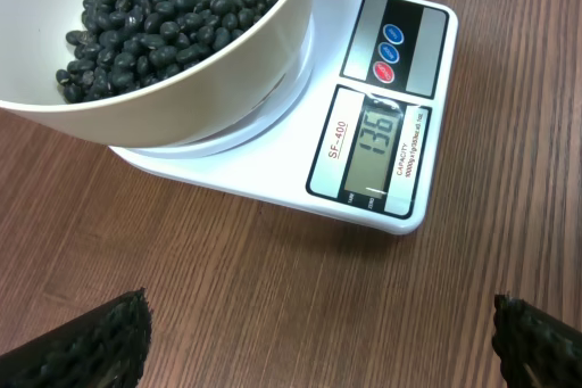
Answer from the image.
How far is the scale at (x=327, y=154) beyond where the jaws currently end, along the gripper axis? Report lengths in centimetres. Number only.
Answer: 11.4
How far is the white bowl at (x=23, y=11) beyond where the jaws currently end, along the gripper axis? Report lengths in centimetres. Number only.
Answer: 13.9
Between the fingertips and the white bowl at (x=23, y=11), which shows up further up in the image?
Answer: the white bowl at (x=23, y=11)
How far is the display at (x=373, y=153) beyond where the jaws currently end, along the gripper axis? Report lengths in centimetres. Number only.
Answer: 11.5
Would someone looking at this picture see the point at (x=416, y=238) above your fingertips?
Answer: yes
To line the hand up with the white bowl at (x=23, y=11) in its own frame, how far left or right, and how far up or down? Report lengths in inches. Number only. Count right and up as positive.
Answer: (-6.3, 2.7)
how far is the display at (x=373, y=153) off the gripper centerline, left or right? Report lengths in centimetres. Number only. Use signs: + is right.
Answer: 2.3
